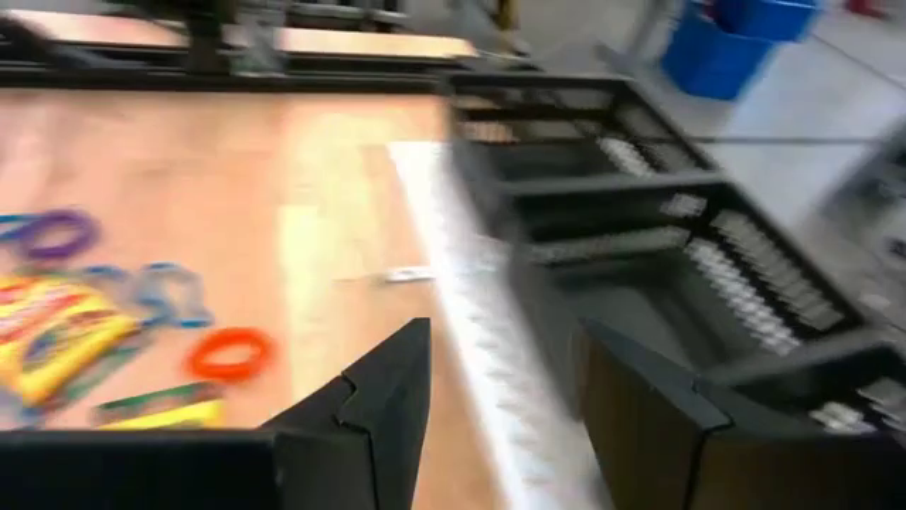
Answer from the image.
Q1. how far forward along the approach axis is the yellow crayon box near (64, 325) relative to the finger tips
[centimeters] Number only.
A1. 18.2

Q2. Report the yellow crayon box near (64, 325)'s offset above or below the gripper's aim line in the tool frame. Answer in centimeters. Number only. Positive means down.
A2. 9.9

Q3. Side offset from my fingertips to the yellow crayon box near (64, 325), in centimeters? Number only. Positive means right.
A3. -28.4

